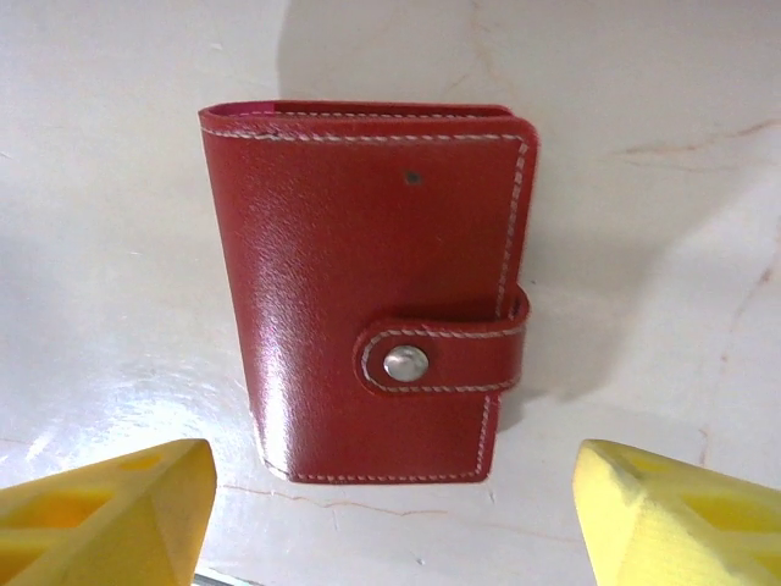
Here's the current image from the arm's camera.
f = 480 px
Which side of the fingers is the card holder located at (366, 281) on, and how far over? Give it in mm. Leave out the unit. Count right as positive.
-6
Measured only along the gripper's pointing direction, how far away from the fingertips is the card holder? Give it in mm. Leave out the unit.
26
The card holder: does the gripper go up or down in its camera picture to point straight at it?
up
